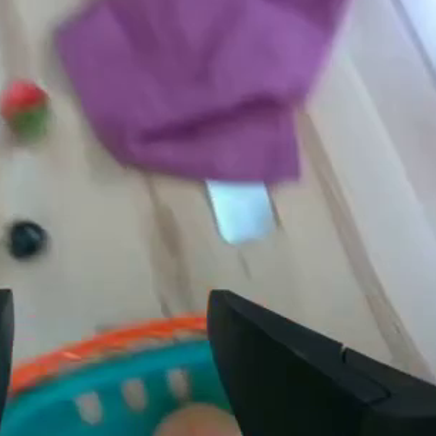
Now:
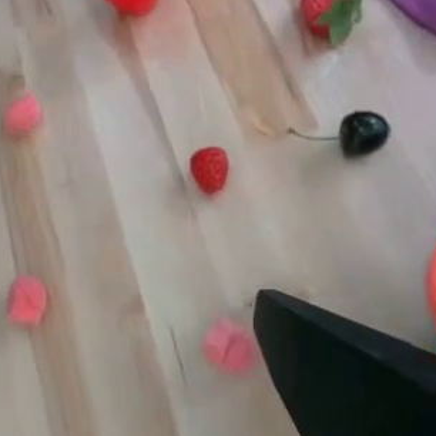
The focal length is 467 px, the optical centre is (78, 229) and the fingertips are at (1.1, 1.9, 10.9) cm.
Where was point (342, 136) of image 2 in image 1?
[9, 241]
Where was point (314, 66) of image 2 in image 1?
[8, 160]
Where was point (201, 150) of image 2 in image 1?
out of view
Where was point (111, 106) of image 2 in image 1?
out of view
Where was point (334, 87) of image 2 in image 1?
[19, 185]
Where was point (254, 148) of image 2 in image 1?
out of view
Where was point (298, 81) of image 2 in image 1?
out of view
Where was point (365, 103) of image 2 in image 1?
[41, 205]
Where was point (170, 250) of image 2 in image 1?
out of view
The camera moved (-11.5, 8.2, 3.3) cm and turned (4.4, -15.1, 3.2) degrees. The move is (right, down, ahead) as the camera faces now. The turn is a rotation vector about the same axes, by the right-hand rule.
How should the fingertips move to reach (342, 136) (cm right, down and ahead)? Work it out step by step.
In image 1: (9, 241)
Lens distortion: small
With the camera's turn undone = (9, 241) rotated by (-4.4, 15.1, -3.2) degrees = (135, 277)
Shift in x = 135 - 342 = -207 px
Pixels from centre = 135 - 78 = 57 px
Depth = (focal length · move right - pixels from centre · move ahead) / shift = (467 · (-11.5) - 57 · 3.3) / (-207) = (-5370.5 - 188.1) / (-207) = -5558.6 / (-207) = 26.9 cm
Right of the camera ≈ 15.4 cm
Down from the camera ≈ -5.4 cm
From the fingertips = (right, down, depth) - fingertips = (15.4, -5.4, 26.9) - (1.1, 1.9, 10.9) = (14.3, -7.3, 16.0) cm
Between the fingers? no
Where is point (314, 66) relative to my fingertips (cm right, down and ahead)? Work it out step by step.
In image 1: (8, 160)
Lens distortion: small
With the camera's turn undone = (8, 160) rotated by (-4.4, 15.1, -3.2) degrees = (129, 197)
Shift in x = 129 - 314 = -185 px
Pixels from centre = 129 - 78 = 51 px
Depth = (focal length · move right - pixels from centre · move ahead) / shift = (467 · (-11.5) - 51 · 3.3) / (-185) = (-5370.5 - 168.3) / (-185) = -5538.8 / (-185) = 29.9 cm
Right of the camera ≈ 15.2 cm
Down from the camera ≈ -10.6 cm
From the fingertips = (right, down, depth) - fingertips = (15.2, -10.6, 29.9) - (1.1, 1.9, 10.9) = (14.1, -12.5, 19.0) cm
Between the fingers? no
